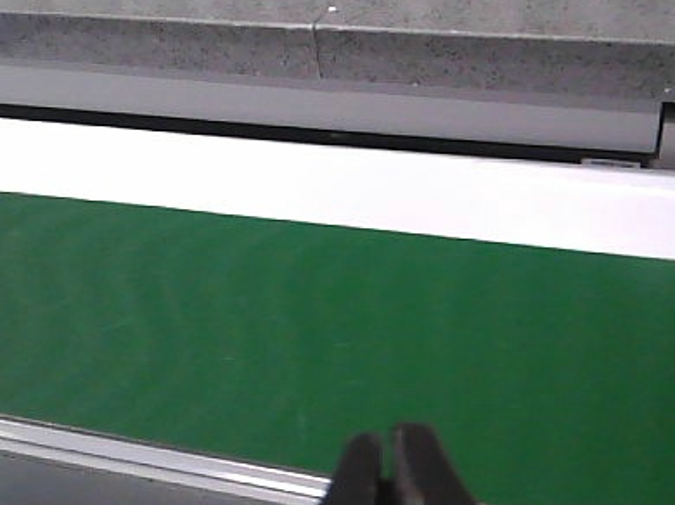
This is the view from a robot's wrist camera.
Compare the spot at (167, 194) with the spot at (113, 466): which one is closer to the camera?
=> spot at (113, 466)
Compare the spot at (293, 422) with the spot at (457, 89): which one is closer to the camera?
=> spot at (293, 422)
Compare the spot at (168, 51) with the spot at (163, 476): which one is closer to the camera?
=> spot at (163, 476)
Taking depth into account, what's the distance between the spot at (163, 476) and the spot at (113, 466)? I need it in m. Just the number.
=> 0.023
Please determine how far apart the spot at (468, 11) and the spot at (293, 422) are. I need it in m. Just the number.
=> 0.337
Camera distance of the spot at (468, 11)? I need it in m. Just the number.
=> 0.560
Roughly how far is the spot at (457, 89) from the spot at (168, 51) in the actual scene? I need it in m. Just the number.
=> 0.210
